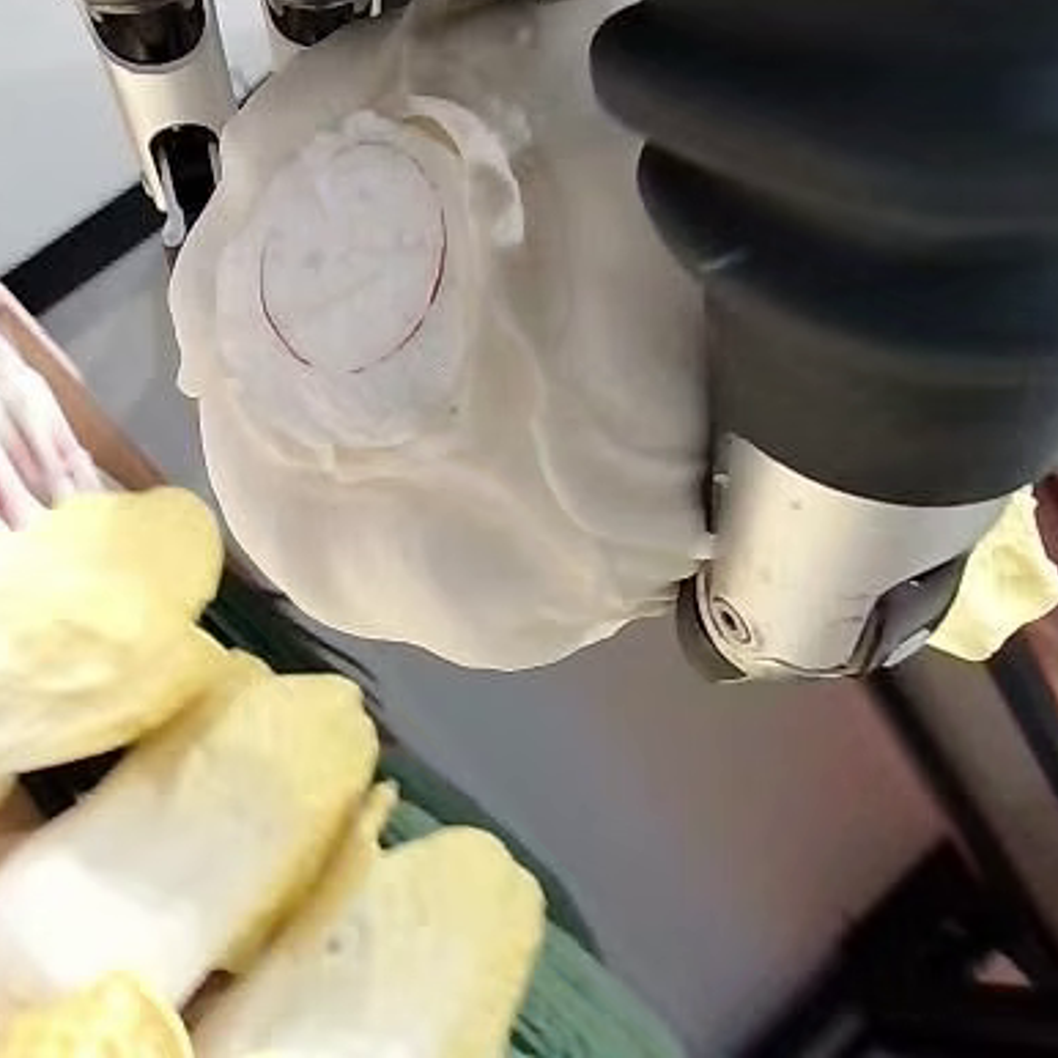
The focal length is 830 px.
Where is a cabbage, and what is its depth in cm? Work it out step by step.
Position in the image: (431, 431)
Endpoints: (371, 25), (512, 671)
Size in the image = √((512 − 371)² + (671 − 25)²) = 661 px
Physical size ≈ 8.0 cm
Depth = focal length × physical size / size in the image = 830 × 8.0 / 661 = 10.0 cm
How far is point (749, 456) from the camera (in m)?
0.082
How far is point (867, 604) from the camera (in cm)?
8.7
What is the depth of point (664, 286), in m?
0.084
